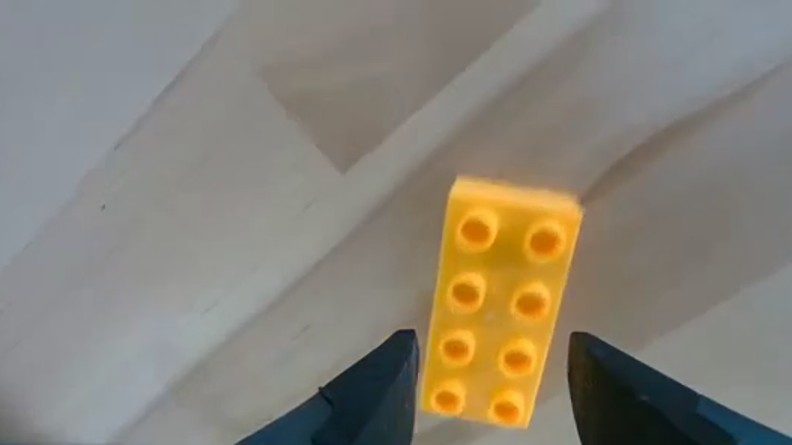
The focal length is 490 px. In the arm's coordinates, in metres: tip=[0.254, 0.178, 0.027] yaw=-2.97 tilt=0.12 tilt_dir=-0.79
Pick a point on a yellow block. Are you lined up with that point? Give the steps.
Yellow block: at (504, 305)
Where the gripper would land: (490, 337)
Offset right in the image ≈ 0.004 m
Offset up in the image ≈ 0.010 m
Image right, in the arm's axes = (cos(yaw), sin(yaw)) = (cos(-2.97), sin(-2.97)) = (-0.985, -0.171)
Image up, in the arm's axes = (-sin(yaw), cos(yaw)) = (0.171, -0.985)
Move = offset right × image right + offset up × image up = 0.004 × (-0.985, -0.171) + 0.010 × (0.171, -0.985) = (-0.002, -0.011) m
New position = tip + move = (0.254, 0.178) + (-0.002, -0.011) = (0.252, 0.167) m
Distance to move = √((-0.002)² + (-0.011)²) = 0.011 m
Lined up (within 0.02 m)? 0.011 < 0.02, so yes
